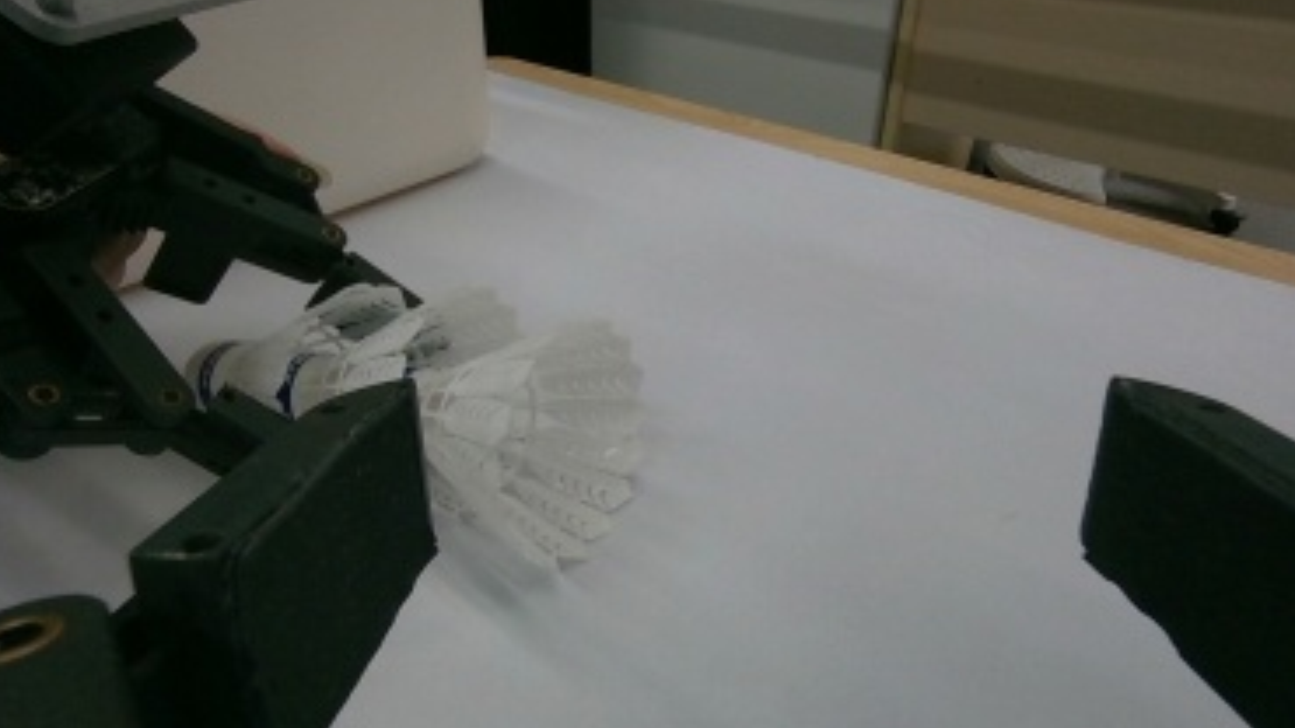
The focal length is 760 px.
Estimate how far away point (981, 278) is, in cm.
33.6
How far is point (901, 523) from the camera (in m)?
0.216
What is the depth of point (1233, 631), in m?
0.077
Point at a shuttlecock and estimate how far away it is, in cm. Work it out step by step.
Position in the image: (540, 470)
Edge pixels: (307, 312), (633, 474)
Size in pixels = sqrt((633 - 307)**2 + (474 - 312)**2) = 364 px
True size ~ 10.3 cm
Distance from the camera = focal length * true size / size in pixels = 760 * 10.3 / 364 = 21.5 cm
